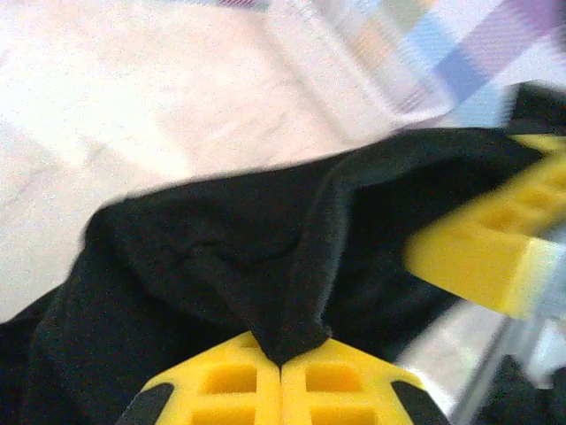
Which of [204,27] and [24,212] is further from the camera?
[204,27]

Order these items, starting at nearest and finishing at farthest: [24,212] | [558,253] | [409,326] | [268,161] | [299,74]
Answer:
[558,253] < [409,326] < [24,212] < [268,161] < [299,74]

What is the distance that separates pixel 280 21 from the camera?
0.585 m

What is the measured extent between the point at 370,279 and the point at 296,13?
0.531 m

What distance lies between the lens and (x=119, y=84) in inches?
16.24

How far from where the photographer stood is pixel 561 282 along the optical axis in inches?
4.41

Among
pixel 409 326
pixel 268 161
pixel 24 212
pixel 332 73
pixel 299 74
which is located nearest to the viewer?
pixel 409 326

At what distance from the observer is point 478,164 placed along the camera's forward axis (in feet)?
0.384

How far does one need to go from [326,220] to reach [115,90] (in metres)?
0.410

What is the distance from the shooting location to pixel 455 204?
0.120 metres

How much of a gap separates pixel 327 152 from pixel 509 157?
1.424ft

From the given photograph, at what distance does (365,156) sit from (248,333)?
52 millimetres

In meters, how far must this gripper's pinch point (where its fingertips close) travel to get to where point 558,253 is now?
0.087

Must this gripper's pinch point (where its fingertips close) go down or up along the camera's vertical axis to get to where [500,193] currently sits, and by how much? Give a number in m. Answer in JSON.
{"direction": "up", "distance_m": 0.042}

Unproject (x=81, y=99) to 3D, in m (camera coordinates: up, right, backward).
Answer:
(0.125, -0.215, -0.377)

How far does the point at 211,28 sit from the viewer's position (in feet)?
1.835

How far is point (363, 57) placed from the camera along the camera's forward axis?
0.728m

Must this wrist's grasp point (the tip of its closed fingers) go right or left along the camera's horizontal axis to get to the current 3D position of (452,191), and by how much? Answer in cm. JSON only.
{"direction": "right", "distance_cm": 6.0}

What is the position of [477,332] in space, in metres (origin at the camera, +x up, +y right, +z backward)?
(-0.176, 0.296, -0.511)

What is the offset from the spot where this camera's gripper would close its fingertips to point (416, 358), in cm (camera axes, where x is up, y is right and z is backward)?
(-14.4, 17.1, -33.6)

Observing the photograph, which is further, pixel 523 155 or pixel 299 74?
pixel 299 74

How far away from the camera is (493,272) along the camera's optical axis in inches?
4.30

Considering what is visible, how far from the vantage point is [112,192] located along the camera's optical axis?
342mm

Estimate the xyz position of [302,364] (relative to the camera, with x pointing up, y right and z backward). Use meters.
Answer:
(-0.030, 0.005, -0.070)

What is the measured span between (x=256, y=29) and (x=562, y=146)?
607 mm

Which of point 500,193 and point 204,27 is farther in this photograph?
point 204,27

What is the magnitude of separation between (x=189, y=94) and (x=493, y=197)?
1.387 feet
